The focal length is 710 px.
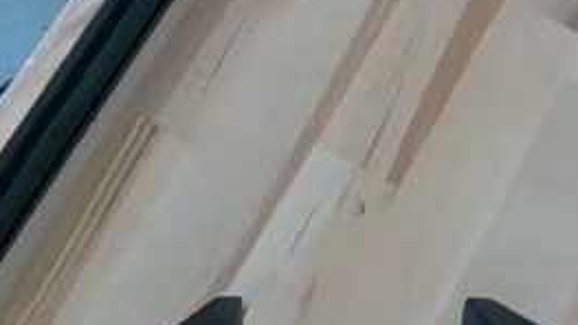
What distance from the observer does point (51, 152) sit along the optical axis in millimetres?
330

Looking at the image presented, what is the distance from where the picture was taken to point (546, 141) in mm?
332

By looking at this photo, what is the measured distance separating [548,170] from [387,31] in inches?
3.96

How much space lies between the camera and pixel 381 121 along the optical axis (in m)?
0.337

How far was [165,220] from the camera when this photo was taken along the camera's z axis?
1.071 ft

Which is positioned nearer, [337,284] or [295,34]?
[337,284]

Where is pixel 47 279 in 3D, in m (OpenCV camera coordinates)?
(-0.109, 0.053, 0.320)

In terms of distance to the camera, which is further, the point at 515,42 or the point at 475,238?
the point at 515,42

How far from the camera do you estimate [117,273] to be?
0.320 metres

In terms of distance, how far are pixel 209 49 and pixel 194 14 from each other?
20mm

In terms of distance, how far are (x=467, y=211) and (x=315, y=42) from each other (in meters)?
0.108

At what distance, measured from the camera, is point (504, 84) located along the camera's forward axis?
341 millimetres

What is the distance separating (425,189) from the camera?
0.327 meters

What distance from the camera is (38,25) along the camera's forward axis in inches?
51.36

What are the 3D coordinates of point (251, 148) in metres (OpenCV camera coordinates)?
(-0.017, -0.006, 0.335)

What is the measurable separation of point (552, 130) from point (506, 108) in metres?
0.024

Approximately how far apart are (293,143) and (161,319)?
10.0cm

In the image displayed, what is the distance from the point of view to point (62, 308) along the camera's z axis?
316mm

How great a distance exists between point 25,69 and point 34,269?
0.313ft

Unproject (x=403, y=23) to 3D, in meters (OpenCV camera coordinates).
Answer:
(0.056, -0.067, 0.351)

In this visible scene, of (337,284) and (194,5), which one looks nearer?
(337,284)
